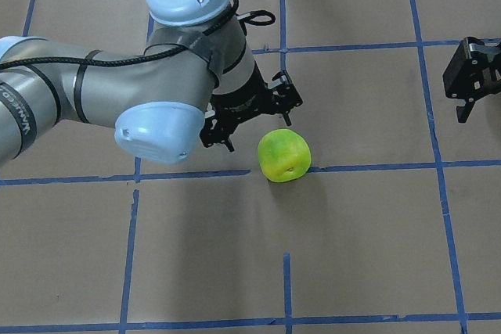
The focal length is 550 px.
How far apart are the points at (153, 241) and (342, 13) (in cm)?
53.4
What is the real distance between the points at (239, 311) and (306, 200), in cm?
20.1
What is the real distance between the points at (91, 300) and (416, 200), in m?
0.516
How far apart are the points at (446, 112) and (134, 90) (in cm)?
58.1
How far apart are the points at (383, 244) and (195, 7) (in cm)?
47.4
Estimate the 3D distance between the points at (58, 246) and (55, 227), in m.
0.033
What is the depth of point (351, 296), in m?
0.794
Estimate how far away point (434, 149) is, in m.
0.885
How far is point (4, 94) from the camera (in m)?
0.456
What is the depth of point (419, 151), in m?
0.886
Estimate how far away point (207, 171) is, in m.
0.893
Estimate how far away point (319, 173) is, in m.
0.878
